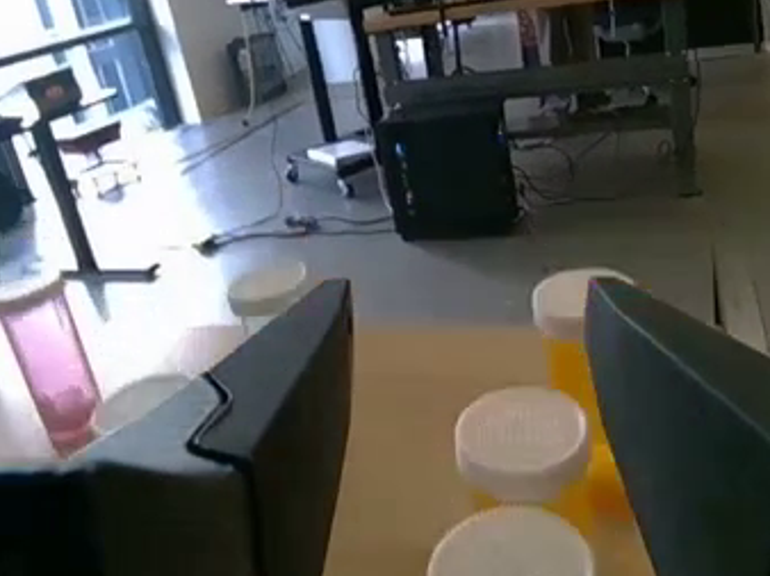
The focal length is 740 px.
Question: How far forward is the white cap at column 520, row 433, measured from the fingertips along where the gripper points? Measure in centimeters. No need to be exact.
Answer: 4 centimeters

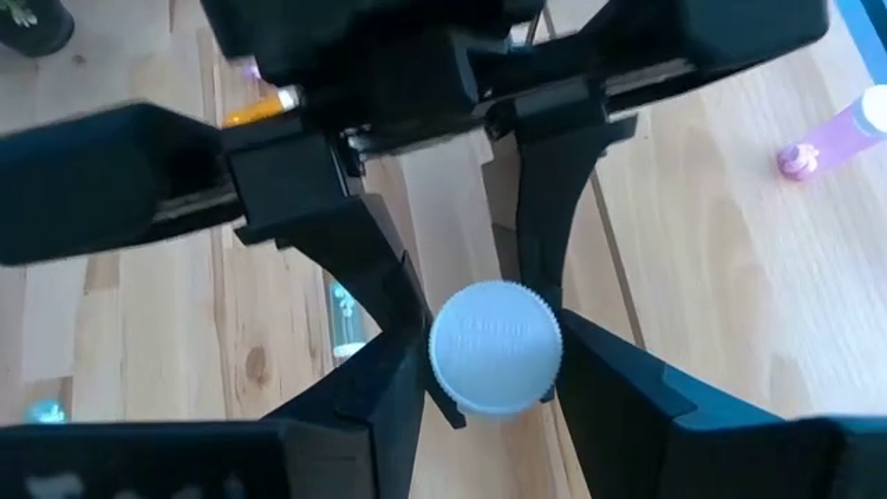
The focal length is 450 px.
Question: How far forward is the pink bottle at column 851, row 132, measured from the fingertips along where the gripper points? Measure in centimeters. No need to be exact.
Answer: 14 centimeters

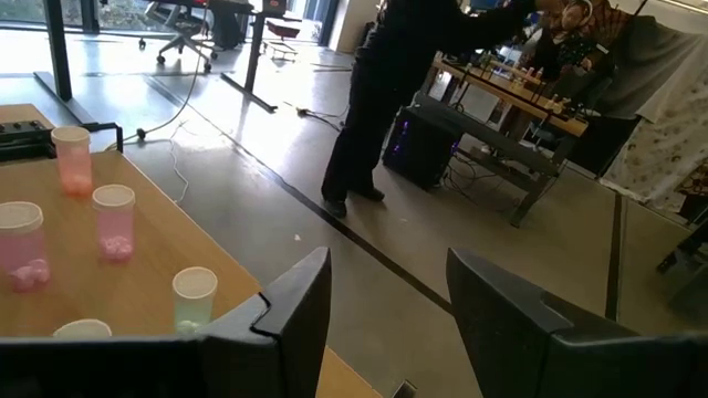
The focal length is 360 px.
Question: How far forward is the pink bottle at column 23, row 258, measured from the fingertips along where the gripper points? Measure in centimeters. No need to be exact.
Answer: 11 centimeters

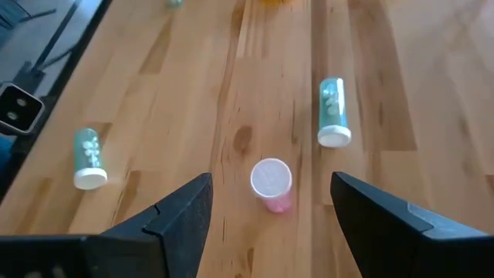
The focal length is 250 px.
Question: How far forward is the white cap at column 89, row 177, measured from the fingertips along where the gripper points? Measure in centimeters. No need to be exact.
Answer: 11 centimeters

